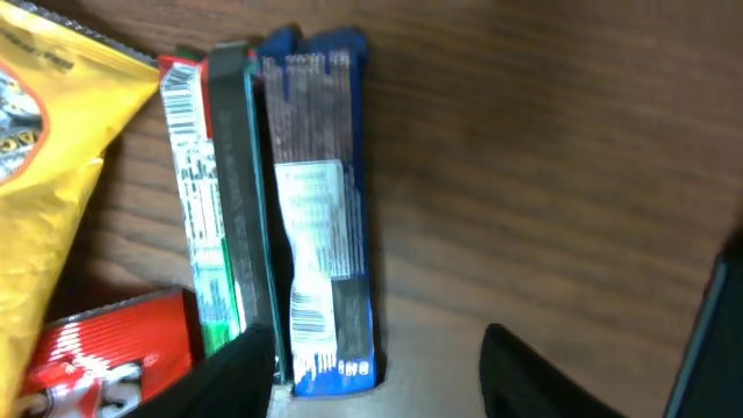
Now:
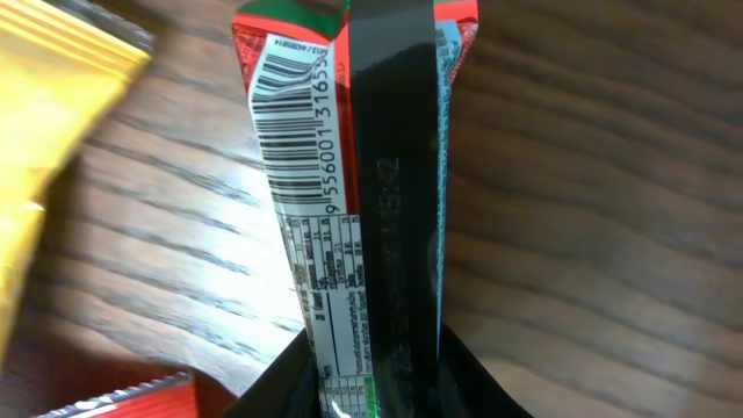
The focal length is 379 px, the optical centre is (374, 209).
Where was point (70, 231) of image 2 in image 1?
[111, 190]
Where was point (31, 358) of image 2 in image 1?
[69, 293]
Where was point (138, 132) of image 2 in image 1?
[159, 125]
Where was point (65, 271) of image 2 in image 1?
[104, 218]
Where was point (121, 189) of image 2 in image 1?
[146, 159]
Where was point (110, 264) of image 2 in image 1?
[134, 210]
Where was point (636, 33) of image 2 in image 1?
[400, 55]
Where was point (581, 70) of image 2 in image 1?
[380, 74]
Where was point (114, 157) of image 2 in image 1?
[144, 140]
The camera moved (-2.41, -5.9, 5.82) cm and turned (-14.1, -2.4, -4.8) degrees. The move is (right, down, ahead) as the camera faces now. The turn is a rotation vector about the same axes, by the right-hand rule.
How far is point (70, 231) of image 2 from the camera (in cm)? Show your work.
Match in image 1: (111, 190)
Lens distortion: small
Without the rotation = (111, 190) rotated by (14.1, 2.4, 4.8) degrees = (128, 73)
Shift in y = 73 - 231 = -158 px
Pixels from centre = 73 - 209 = -136 px
Depth = (focal length × move down - pixels from centre × move ahead) / shift = (379 × (-5.9) - (-136) × 5.82) / (-158) = (-2236.1 - (-791.52)) / (-158) = -1444.58 / (-158) = 9.1 cm
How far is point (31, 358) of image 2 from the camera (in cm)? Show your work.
Match in image 1: (69, 293)
Lens distortion: small
Without the rotation = (69, 293) rotated by (14.1, 2.4, 4.8) degrees = (97, 174)
Shift in y = 174 - 358 = -184 px
Pixels from centre = 174 - 209 = -35 px
Depth = (focal length × move down - pixels from centre × move ahead) / shift = (379 × (-5.9) - (-35) × 5.82) / (-184) = (-2236.1 - (-203.7)) / (-184) = -2032.4 / (-184) = 11.0 cm
